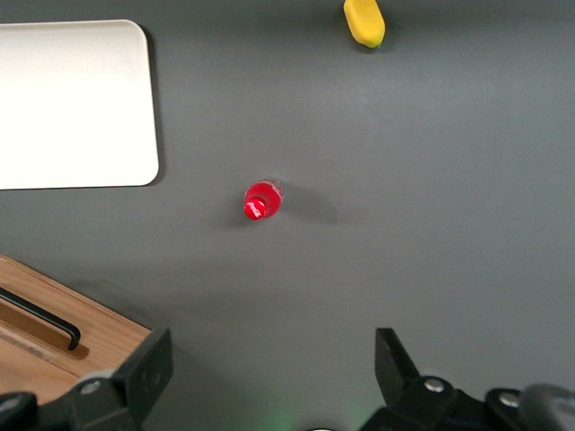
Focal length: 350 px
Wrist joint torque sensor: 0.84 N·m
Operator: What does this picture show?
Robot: A robot's black gripper is above a grey surface with a small red bottle, a yellow object, a white tray-like panel and a wooden piece with a black handle.
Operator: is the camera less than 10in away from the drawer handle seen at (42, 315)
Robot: No
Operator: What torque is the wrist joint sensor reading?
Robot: The wrist joint torque sensor reads 0.84 N·m.
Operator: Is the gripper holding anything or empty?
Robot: Empty
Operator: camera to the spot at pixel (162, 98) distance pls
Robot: 23.1in.
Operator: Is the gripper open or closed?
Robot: Open
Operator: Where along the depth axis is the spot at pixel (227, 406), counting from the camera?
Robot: Estimated at 27.2in.
